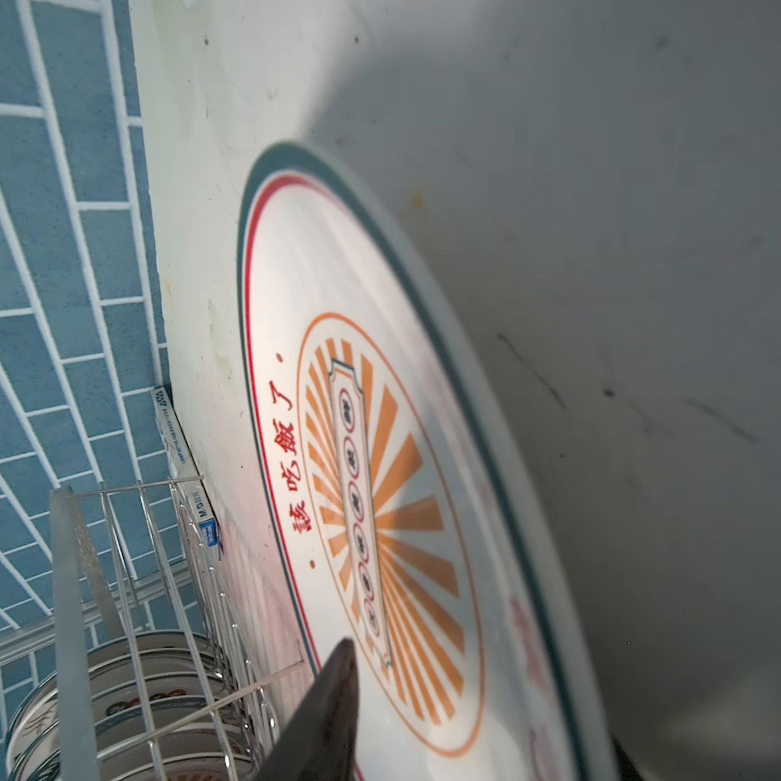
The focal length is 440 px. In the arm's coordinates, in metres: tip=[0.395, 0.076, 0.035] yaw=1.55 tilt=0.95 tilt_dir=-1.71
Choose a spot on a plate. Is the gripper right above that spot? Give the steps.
Plate: at (416, 543)
Where the gripper would land: (465, 638)
Error right in the picture: about -0.019 m
Error up in the picture: about 0.013 m
Picture right, in the arm's axes = (cos(yaw), sin(yaw)) = (cos(1.55), sin(1.55)) = (0.021, 1.000)
Picture up, in the arm's axes = (-sin(yaw), cos(yaw)) = (-1.000, 0.021)
Move = error right * picture right + error up * picture up = -0.019 * (0.021, 1.000) + 0.013 * (-1.000, 0.021) = (-0.013, -0.019) m
Goal = tip + move = (0.395, 0.076) + (-0.013, -0.019) = (0.382, 0.057) m
Distance to move = sqrt((-0.013)^2 + (-0.019)^2) = 0.023 m
Lined up (within 0.02 m)? 0.023 >= 0.02, so no
